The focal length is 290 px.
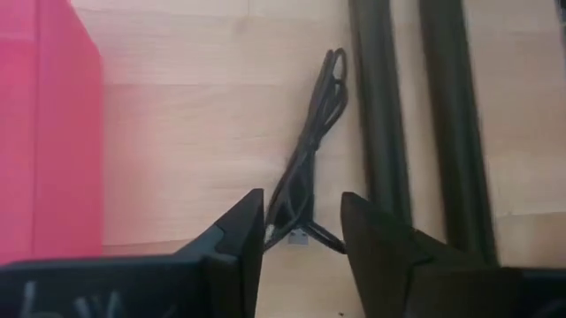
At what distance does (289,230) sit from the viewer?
166 millimetres

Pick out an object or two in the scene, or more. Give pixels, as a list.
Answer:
- thin black cable [314,150]

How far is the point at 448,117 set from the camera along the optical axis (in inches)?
7.25

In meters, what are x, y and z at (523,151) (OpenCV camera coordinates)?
(0.158, -0.004, 0.187)

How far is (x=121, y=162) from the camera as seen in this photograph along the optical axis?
0.537 feet

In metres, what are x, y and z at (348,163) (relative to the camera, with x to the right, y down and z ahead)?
(0.042, 0.004, 0.181)

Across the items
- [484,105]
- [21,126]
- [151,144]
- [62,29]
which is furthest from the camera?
[484,105]

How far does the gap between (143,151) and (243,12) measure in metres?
0.11

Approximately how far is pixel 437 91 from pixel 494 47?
0.183 ft

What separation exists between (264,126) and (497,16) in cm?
17.9

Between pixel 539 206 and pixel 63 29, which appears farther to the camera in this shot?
pixel 539 206

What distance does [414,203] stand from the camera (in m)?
0.18

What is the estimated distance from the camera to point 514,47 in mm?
196

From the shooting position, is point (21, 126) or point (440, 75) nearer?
point (21, 126)

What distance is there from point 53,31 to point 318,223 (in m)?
0.16

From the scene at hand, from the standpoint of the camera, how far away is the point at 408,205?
0.566 feet

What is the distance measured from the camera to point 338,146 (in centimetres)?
18.2

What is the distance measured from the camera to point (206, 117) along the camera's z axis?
17.3 centimetres
